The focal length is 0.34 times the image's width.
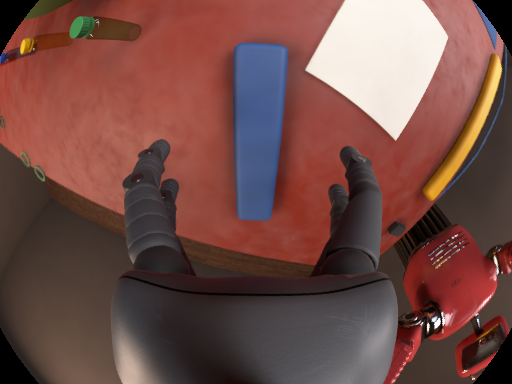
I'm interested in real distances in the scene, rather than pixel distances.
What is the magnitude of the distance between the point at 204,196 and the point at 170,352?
0.235 metres

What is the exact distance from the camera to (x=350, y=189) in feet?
0.279

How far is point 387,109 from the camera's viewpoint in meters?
0.156

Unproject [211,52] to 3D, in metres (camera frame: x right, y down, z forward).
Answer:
(-0.044, -0.139, 0.131)

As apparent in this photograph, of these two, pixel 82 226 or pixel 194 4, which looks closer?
pixel 194 4

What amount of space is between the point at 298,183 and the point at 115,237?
7.304ft

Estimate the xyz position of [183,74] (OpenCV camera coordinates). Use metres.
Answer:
(-0.076, -0.123, 0.143)

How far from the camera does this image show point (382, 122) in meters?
0.168

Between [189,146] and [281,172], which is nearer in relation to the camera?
[189,146]

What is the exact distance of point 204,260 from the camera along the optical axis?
1.798m

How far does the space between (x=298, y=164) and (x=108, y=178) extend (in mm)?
304

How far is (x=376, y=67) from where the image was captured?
0.127 metres

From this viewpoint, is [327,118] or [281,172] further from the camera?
[281,172]

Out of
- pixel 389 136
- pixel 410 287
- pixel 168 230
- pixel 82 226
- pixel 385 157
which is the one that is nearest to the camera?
pixel 168 230

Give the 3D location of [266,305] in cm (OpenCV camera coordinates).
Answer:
(0.2, 2.1, 2.8)

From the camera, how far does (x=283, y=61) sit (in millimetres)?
123

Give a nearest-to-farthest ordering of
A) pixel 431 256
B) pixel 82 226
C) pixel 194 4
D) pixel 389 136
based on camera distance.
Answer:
pixel 194 4, pixel 389 136, pixel 431 256, pixel 82 226

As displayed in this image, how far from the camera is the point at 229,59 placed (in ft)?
0.449

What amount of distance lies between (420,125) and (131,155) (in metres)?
0.424

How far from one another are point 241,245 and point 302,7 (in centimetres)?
36.7

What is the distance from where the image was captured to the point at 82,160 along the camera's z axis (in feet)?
0.641

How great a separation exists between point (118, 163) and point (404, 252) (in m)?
0.905

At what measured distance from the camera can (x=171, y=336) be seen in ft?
0.072
